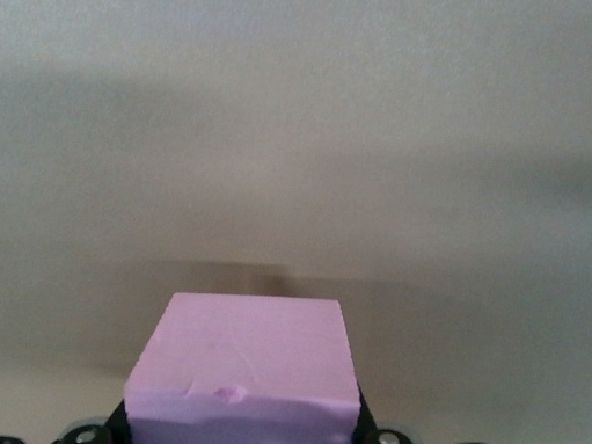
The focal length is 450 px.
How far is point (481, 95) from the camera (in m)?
0.19
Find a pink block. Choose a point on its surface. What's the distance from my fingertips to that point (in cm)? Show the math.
Where the fingertips would meet: at (248, 407), depth ≈ 16.4 cm
Pink block: at (241, 390), depth ≈ 11.8 cm
Forward = object depth - fingertip depth = 11.8 - 16.4 = -4.6 cm
Right of the fingertips ≈ 0.1 cm
Down from the fingertips ≈ -2.2 cm
Distance = √(forward² + right² + down²) = √((-4.6)² + 0.1² + (-2.2)²) = 5.1 cm
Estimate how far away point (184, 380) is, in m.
0.12
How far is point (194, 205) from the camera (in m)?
0.20
